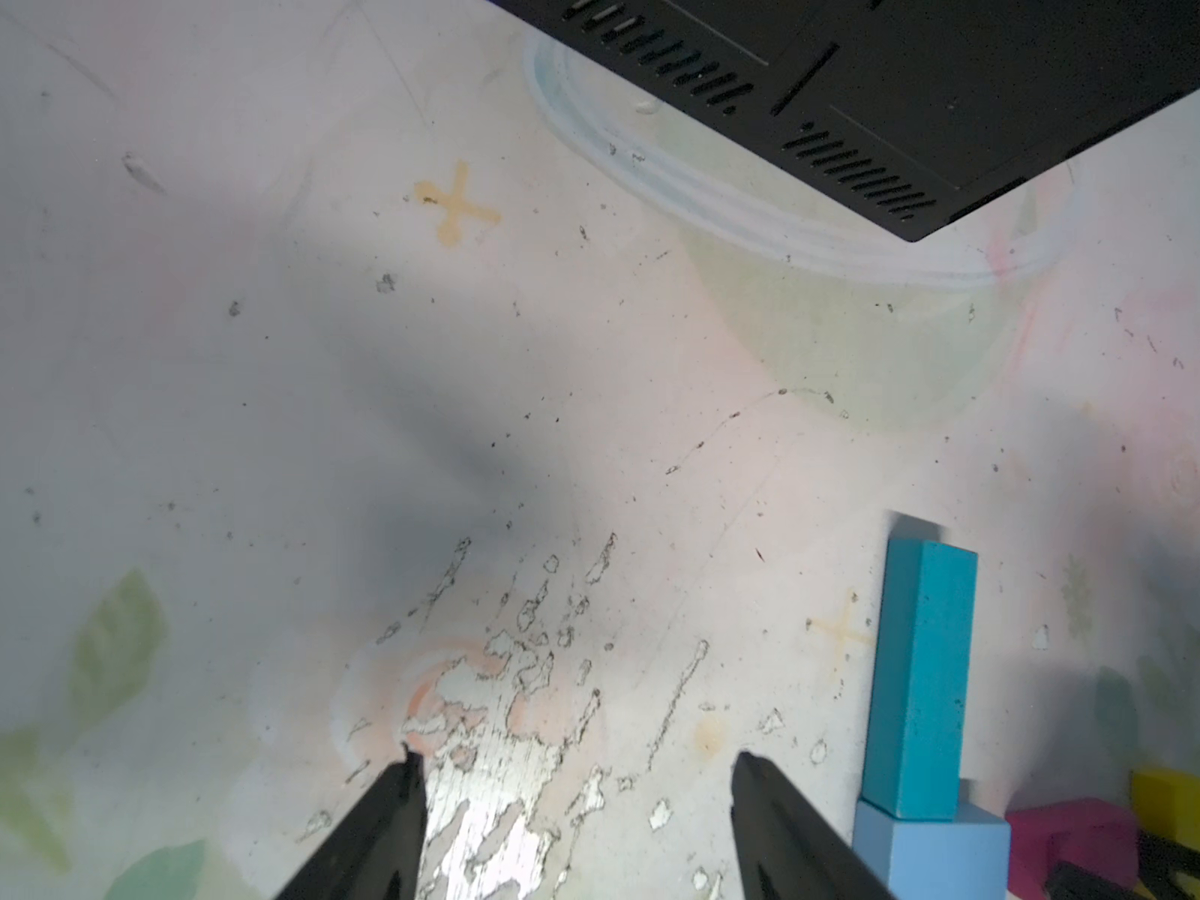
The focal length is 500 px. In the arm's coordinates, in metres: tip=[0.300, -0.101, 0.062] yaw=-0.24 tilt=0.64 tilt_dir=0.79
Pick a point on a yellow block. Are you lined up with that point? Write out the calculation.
Yellow block: pixel (1171, 795)
Spot straight below the gripper: (517, 672)
Gap right in the image ~ 0.281 m
Gap up in the image ~ -0.073 m
Image right, in the arm's axes = (cos(yaw), sin(yaw)) = (cos(-0.24), sin(-0.24)) = (0.971, -0.238)
Image up, in the arm's axes = (-sin(yaw), cos(yaw)) = (0.238, 0.971)
Move = gap right * image right + gap up * image up = 0.281 * (0.971, -0.238) + (-0.073) * (0.238, 0.971) = (0.255, -0.138) m
New position = tip + move = (0.300, -0.101) + (0.255, -0.138) = (0.555, -0.239) m
Distance to move = sqrt(0.255**2 + (-0.138)**2) = 0.290 m
Lined up (within 0.02 m)? 0.290 >= 0.02, so no
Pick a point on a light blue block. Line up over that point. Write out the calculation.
Light blue block: pixel (926, 607)
Spot straight below the gripper: (517, 672)
Gap right in the image ~ 0.141 m
Gap up in the image ~ 0.010 m
Image right, in the arm's axes = (cos(yaw), sin(yaw)) = (cos(-0.24), sin(-0.24)) = (0.971, -0.238)
Image up, in the arm's axes = (-sin(yaw), cos(yaw)) = (0.238, 0.971)
Move = gap right * image right + gap up * image up = 0.141 * (0.971, -0.238) + 0.010 * (0.238, 0.971) = (0.139, -0.024) m
New position = tip + move = (0.300, -0.101) + (0.139, -0.024) = (0.439, -0.125) m
Distance to move = sqrt(0.139**2 + (-0.024)**2) = 0.141 m
Already lined up (within 0.02 m)? 0.141 >= 0.02, so no
